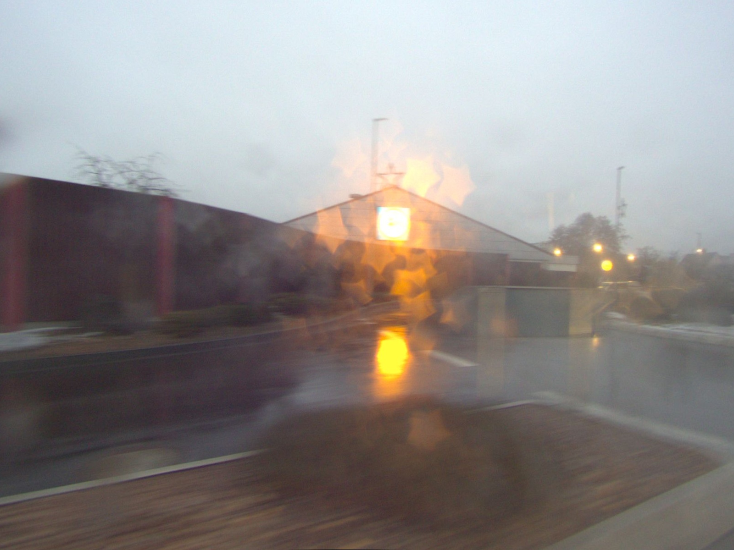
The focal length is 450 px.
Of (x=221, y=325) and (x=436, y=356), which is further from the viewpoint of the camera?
(x=221, y=325)

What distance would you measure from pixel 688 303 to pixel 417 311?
41.1 feet

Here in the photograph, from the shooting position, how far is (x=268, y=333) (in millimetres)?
9866

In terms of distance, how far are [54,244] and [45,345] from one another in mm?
2932

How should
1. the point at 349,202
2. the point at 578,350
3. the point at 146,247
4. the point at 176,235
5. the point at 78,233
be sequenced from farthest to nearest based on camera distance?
the point at 349,202 > the point at 176,235 > the point at 146,247 > the point at 78,233 > the point at 578,350

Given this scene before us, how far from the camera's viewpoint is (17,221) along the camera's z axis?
28.0ft

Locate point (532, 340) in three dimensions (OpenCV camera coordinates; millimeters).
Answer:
(1336, 511, 3722)

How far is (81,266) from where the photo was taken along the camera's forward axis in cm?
929

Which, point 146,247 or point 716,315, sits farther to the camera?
point 716,315

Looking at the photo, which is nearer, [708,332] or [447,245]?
[708,332]

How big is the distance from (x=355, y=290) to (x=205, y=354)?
10308 millimetres

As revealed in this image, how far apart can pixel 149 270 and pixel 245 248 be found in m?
2.34

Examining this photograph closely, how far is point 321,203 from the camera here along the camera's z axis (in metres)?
34.6

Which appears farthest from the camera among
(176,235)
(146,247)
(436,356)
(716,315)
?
(716,315)

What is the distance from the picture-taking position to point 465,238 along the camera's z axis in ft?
117

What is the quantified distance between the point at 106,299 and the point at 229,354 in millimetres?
3076

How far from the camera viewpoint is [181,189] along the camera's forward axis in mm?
11076

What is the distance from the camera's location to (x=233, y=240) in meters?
10.2

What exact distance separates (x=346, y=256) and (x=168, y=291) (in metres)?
6.81

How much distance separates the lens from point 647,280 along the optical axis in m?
14.2

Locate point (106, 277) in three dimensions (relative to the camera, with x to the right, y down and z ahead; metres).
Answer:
(-5.76, 0.06, 9.73)

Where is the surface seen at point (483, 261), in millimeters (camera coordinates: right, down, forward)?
(7820, -917, 30943)

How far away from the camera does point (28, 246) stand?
28.2ft
